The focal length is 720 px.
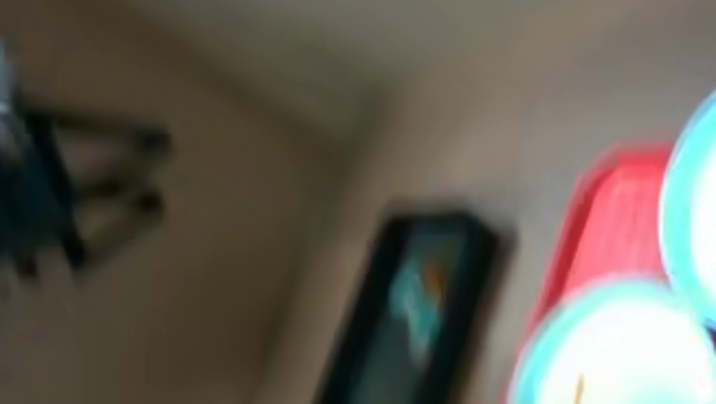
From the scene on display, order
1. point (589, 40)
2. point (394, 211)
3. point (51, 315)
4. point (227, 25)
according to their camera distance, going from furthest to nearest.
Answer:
1. point (227, 25)
2. point (51, 315)
3. point (394, 211)
4. point (589, 40)

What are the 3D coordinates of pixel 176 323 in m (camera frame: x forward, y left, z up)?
(0.964, 0.229, -0.160)

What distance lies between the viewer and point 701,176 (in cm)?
46.0

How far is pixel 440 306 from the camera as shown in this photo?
69.5cm

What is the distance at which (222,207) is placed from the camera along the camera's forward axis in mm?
1006

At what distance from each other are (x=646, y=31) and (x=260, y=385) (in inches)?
27.09

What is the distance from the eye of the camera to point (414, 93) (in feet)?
3.18

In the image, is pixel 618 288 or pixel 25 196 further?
pixel 618 288

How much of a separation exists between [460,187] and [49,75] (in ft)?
1.71

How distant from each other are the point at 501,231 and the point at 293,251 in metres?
0.44

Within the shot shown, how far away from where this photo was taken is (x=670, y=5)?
59.3 centimetres

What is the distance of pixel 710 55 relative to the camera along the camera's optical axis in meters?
0.53

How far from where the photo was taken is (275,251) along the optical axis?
1.03 metres

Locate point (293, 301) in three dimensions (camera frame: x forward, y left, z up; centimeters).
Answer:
(102.8, 8.7, -14.2)

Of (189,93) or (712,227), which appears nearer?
(712,227)

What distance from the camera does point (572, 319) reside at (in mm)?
520

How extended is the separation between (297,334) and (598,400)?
0.55m

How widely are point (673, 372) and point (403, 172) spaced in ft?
1.68

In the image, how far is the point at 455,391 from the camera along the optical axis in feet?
2.07

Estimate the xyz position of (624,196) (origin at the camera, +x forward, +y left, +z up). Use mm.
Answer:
(545, -213, 5)

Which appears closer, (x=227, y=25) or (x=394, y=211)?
(x=394, y=211)

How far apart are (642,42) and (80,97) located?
677 millimetres

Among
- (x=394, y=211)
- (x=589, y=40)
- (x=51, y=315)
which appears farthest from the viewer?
(x=51, y=315)
